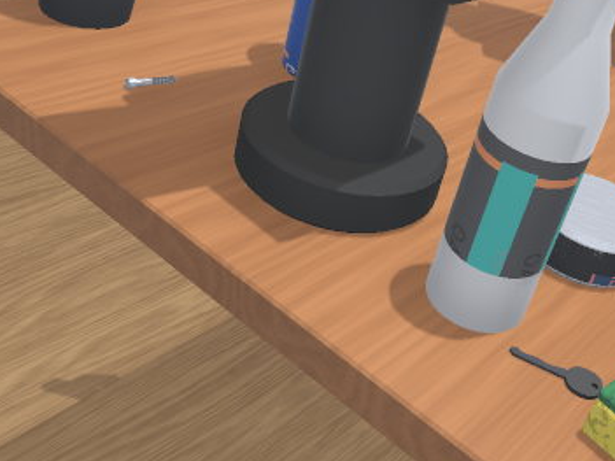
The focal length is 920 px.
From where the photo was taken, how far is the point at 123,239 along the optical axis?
1.749 metres

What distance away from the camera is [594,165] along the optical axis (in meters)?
0.683

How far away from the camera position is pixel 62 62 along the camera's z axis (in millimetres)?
650

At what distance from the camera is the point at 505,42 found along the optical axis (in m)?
0.839

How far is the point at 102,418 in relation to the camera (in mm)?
1425

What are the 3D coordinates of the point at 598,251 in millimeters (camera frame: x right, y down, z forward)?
(174, 14, 537)

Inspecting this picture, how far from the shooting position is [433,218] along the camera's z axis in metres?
0.585

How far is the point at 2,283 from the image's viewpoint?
161.0cm

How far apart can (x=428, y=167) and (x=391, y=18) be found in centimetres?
10.7

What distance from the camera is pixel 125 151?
1.904 feet

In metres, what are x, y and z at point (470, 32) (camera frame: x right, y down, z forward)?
(0.151, -0.185, 0.841)

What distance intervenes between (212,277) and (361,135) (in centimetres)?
11.7

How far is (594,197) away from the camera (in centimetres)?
57.7

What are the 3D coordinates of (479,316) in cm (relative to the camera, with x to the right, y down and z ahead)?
(9.4, 4.7, 49.9)
